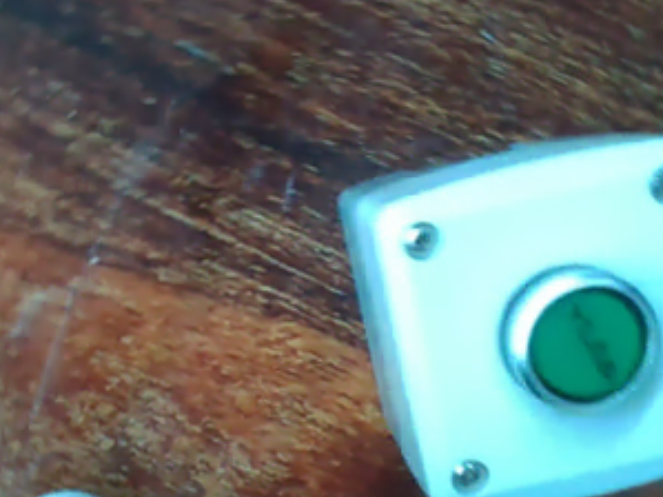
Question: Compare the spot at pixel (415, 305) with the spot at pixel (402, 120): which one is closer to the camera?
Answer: the spot at pixel (415, 305)

